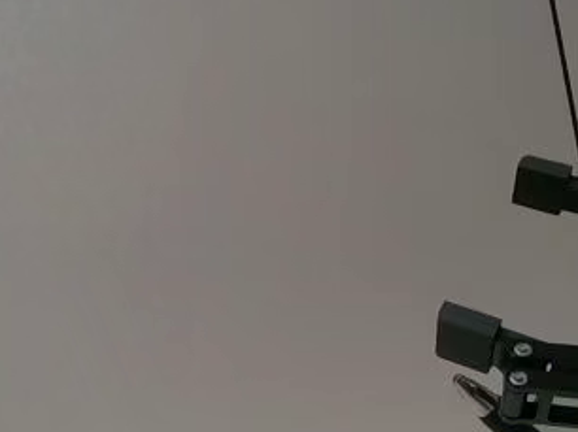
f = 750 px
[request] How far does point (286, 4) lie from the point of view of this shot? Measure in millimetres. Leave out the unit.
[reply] 348
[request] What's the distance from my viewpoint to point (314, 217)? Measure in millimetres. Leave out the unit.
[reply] 364
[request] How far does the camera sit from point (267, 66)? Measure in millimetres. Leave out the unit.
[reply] 345
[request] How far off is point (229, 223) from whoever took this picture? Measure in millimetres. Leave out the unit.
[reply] 342
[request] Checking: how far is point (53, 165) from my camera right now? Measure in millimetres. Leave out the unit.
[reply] 301
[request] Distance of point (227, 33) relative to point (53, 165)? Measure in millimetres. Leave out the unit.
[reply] 97
